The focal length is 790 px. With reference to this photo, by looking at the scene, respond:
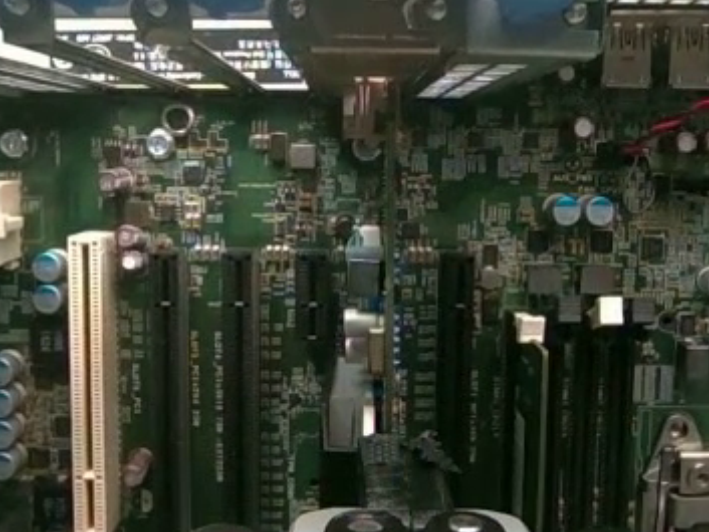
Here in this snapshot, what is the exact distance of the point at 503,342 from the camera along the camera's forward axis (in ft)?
0.758

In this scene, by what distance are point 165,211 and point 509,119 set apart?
0.101 metres

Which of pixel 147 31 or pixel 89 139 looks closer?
pixel 147 31

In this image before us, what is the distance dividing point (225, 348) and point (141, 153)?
2.39 inches

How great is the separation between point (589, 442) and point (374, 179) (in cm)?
9.9

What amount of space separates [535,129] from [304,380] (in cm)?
9.8

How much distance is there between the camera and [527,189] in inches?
8.87

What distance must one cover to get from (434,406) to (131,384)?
0.088 m

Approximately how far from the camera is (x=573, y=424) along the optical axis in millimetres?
233

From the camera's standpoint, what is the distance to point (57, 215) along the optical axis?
22.5cm

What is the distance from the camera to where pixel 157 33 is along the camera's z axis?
0.115 metres

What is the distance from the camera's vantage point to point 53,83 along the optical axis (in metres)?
0.190

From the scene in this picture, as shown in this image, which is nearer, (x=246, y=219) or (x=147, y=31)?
(x=147, y=31)

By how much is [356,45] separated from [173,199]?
4.86 inches

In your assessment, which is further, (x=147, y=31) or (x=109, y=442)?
(x=109, y=442)

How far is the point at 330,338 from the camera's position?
0.231 m

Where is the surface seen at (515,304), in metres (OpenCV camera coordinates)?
(0.047, 0.011, 0.230)

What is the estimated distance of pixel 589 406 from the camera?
23.2 centimetres

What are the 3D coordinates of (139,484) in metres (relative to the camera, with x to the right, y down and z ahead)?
(-0.063, 0.064, 0.236)

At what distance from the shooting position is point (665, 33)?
0.205 meters

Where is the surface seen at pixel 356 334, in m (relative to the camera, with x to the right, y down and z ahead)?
(0.001, 0.015, 0.180)
